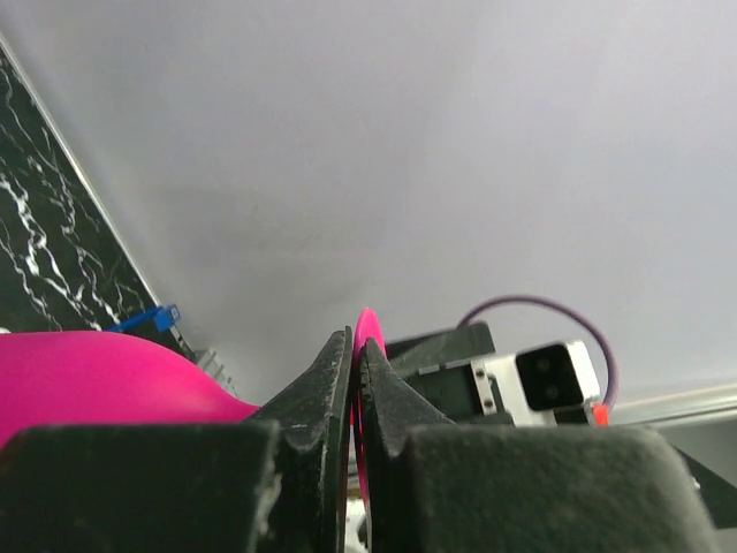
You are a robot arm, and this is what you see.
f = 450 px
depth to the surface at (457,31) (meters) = 0.51
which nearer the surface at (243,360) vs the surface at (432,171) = surface at (432,171)
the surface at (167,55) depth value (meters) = 0.57
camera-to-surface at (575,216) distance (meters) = 0.59
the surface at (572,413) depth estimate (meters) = 0.29
